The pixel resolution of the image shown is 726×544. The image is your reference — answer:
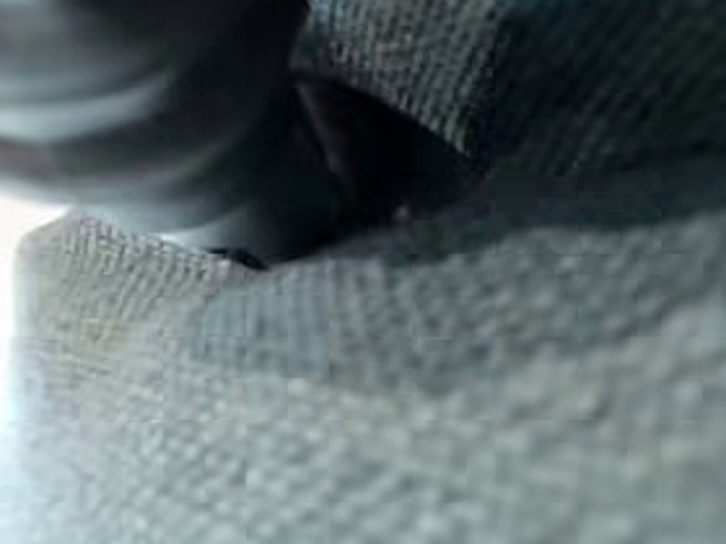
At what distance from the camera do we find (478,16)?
0.280 ft

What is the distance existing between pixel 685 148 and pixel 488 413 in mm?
32

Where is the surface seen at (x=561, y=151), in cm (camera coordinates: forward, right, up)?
(8.8, 2.1, 1.3)

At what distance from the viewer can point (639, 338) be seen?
2.81 inches

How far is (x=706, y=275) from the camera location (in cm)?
7.1

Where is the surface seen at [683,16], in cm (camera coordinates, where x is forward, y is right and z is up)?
(7.6, 2.9, 2.3)

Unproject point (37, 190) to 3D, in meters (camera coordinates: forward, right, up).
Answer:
(0.077, -0.032, 0.008)

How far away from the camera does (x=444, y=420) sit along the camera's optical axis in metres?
0.08

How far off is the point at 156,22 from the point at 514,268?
40mm

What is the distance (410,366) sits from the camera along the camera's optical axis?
8.2cm

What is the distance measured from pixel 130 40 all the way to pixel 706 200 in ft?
0.17

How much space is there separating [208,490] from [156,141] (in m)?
0.04

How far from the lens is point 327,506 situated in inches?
3.19

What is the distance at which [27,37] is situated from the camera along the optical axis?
0.205 ft

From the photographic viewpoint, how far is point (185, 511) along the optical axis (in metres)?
0.09

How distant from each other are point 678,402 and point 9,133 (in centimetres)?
6.2

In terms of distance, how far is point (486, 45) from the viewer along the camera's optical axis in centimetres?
8.6
